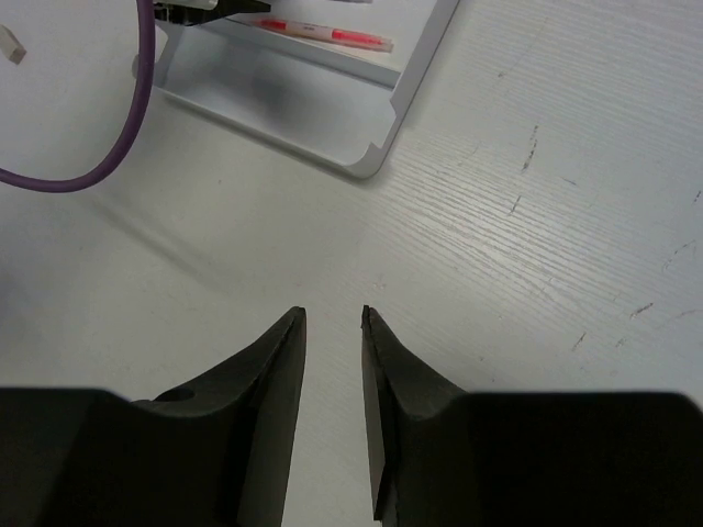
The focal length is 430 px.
The distance between the lens and the point at x=455, y=234 is 323 millimeters.
distance from the point at x=543, y=201 to the point at x=669, y=102 is roughly 99 millimeters
Between the point at x=543, y=201 and the point at x=265, y=269, the one lying at greater depth is the point at x=265, y=269.
The point at x=669, y=102 sits 281 millimeters from the camera.
